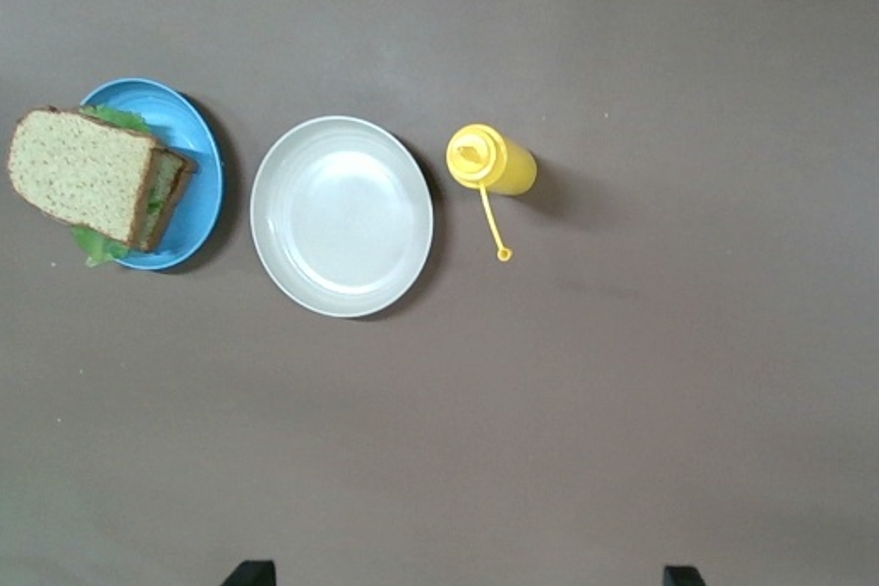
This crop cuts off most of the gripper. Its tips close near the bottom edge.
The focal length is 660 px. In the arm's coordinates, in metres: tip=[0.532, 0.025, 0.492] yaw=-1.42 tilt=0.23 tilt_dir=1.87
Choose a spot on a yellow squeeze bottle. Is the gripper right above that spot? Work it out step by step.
Yellow squeeze bottle: at (486, 162)
Where the gripper would land: (616, 326)
Gap right in the picture ≈ -0.086 m
Gap up in the picture ≈ 0.140 m
Picture right, in the arm's axes = (cos(yaw), sin(yaw)) = (cos(-1.42), sin(-1.42)) = (0.150, -0.989)
Picture up, in the arm's axes = (-sin(yaw), cos(yaw)) = (0.989, 0.150)
Move = gap right × picture right + gap up × picture up = -0.086 × (0.150, -0.989) + 0.140 × (0.989, 0.150) = (0.126, 0.106) m
New position = tip + move = (0.532, 0.025) + (0.126, 0.106) = (0.658, 0.131) m
Distance to move = √(0.126² + 0.106²) = 0.165 m
Lined up (within 0.02 m)? 0.165 ≥ 0.02, so no
